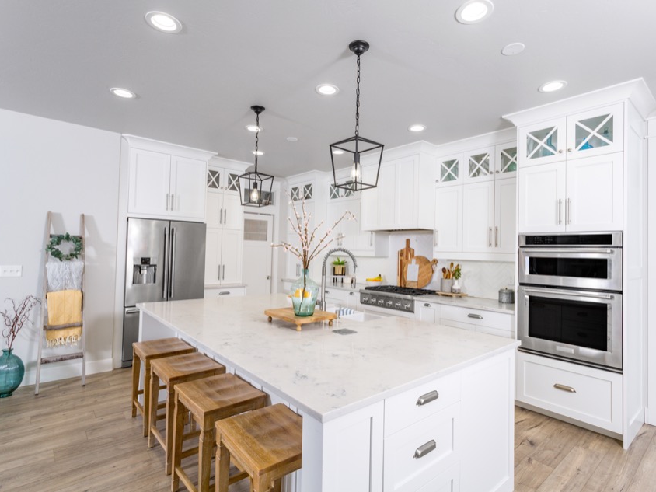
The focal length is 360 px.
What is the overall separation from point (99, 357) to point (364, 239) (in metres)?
3.47

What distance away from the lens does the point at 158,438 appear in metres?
2.37

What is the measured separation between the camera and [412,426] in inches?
54.5

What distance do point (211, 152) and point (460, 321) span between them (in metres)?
3.65

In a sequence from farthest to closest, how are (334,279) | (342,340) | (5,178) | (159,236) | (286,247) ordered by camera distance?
(334,279), (159,236), (5,178), (286,247), (342,340)

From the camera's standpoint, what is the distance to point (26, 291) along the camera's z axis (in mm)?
3711

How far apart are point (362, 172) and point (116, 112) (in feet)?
9.24

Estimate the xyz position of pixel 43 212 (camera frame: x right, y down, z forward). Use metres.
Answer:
(-2.89, -0.34, 3.79)

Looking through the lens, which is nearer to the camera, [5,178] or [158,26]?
[158,26]

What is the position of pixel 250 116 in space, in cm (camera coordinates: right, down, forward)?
(-72, -122, 342)

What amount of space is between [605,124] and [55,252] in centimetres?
500

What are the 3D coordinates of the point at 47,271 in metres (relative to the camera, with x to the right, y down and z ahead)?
(-2.74, 0.25, 3.65)

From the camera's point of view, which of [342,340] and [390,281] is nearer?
[342,340]

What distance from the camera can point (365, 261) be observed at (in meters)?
5.40

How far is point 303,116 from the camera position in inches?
133

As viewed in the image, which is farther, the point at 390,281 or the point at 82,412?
the point at 390,281

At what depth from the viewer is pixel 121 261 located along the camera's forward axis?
4231mm

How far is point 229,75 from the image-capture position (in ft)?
8.58

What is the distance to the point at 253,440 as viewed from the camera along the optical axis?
4.68 feet

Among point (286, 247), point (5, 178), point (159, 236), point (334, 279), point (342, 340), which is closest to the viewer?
point (342, 340)

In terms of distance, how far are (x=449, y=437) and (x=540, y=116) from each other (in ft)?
8.92

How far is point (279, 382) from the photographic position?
133 centimetres

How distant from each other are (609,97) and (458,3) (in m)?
1.65
